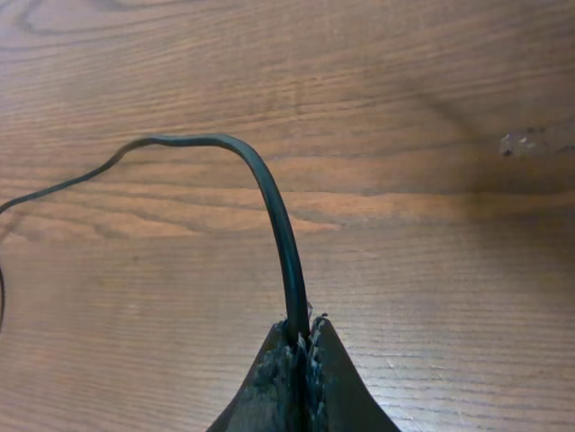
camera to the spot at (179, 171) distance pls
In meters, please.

about 0.305 meters

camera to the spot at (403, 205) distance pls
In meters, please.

about 0.237 meters

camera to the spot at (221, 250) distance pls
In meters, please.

about 0.277 meters

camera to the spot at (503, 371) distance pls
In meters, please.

about 0.201 meters

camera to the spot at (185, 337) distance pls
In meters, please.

about 0.273 meters

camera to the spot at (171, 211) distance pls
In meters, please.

about 0.299 meters

